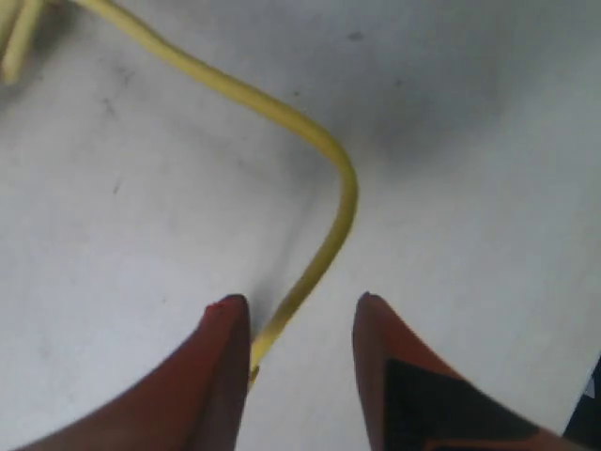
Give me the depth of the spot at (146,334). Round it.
approx. 17 cm
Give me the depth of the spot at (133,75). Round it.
approx. 16 cm
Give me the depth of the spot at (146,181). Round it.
approx. 16 cm
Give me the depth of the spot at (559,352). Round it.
approx. 20 cm
